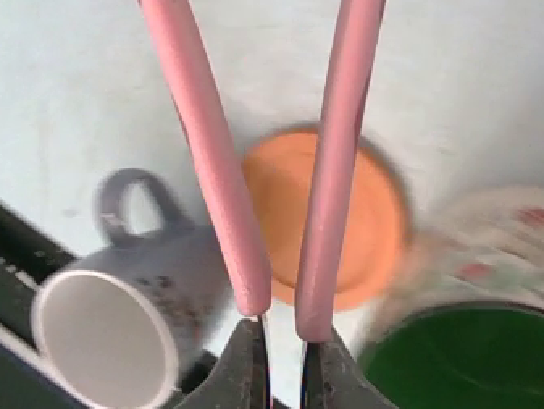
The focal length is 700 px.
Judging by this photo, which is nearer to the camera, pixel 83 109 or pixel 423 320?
pixel 423 320

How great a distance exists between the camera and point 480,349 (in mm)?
210

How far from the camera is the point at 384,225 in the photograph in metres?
0.309

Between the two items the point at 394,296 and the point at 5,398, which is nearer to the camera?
the point at 394,296

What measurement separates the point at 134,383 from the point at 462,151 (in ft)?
0.555

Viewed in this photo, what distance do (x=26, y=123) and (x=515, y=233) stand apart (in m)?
0.261

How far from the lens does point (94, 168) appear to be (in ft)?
1.213

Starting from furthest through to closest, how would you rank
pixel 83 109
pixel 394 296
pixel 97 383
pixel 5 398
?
pixel 5 398, pixel 83 109, pixel 97 383, pixel 394 296

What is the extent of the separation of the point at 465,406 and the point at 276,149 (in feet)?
0.481

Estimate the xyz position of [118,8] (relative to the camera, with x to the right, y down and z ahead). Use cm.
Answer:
(-7.1, -9.1, 33.3)

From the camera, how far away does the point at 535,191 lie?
282 mm

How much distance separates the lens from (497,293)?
197mm

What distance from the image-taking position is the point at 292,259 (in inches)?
13.04

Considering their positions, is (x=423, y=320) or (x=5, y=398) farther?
(x=5, y=398)

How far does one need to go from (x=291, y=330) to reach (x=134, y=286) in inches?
4.28

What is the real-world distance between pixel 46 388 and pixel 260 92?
246mm

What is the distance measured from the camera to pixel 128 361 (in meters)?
0.289

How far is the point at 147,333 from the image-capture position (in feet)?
0.911

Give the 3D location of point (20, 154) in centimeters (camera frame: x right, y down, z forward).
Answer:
(-13.7, -2.7, 38.6)

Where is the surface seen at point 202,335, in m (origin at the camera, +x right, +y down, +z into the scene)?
(-0.030, 0.056, 0.297)

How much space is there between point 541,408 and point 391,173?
0.127 meters

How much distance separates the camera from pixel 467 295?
0.653 ft

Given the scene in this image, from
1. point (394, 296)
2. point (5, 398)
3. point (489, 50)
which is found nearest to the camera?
point (394, 296)
